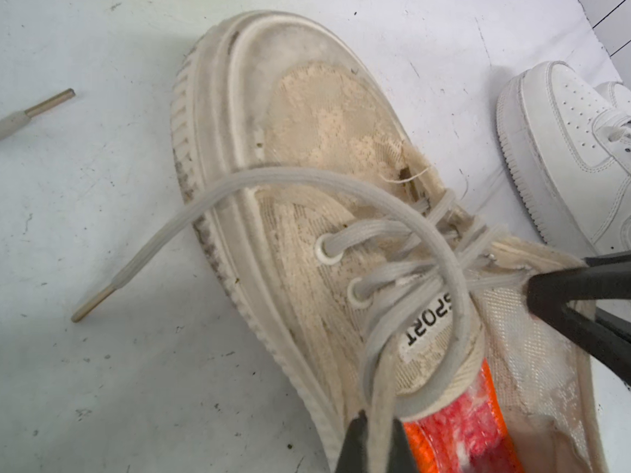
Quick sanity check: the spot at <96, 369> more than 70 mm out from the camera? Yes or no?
Yes
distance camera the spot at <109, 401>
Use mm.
Approx. 145 mm
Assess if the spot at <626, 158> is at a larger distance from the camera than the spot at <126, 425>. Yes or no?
Yes
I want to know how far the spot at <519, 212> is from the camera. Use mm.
Approx. 269 mm
